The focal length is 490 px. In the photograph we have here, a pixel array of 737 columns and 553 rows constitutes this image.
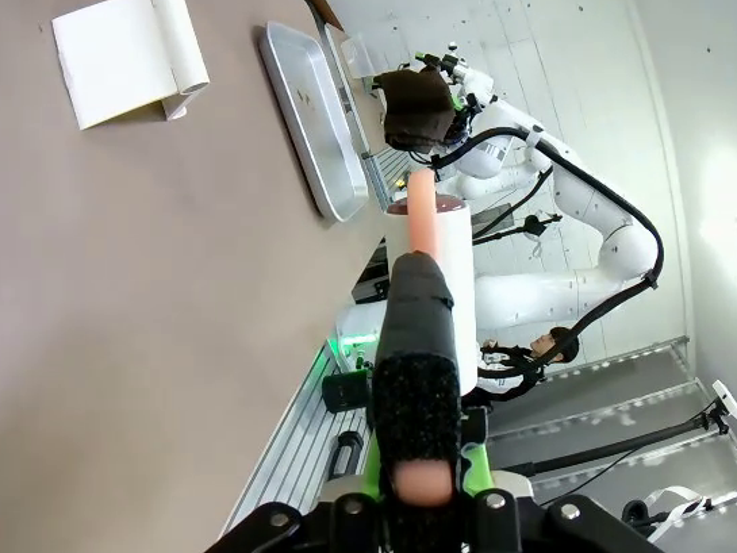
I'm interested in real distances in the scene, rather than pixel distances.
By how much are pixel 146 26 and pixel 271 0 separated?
1.887ft

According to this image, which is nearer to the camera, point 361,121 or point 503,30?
point 361,121

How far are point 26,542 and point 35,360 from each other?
11.1 cm

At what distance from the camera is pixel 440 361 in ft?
0.315

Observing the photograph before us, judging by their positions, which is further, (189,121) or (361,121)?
(361,121)

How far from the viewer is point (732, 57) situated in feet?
6.338

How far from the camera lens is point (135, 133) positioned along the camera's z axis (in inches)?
15.53

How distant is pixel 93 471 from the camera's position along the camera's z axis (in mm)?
266

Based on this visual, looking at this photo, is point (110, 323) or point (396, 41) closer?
point (110, 323)

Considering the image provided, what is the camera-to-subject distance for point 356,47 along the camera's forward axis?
6.560 feet

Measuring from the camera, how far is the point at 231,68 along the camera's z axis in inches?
23.74

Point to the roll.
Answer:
[441, 245]

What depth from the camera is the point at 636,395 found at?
3.653m

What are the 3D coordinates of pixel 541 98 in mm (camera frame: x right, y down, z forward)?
(1310, -1372, 3424)

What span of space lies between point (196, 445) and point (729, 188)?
3.285 m

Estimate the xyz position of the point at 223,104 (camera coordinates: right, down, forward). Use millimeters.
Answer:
(-180, -212, 566)

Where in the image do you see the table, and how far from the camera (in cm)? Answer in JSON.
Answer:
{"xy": [92, 307], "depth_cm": 30.8}

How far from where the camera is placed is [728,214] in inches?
102.11

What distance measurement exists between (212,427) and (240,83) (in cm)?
45.4
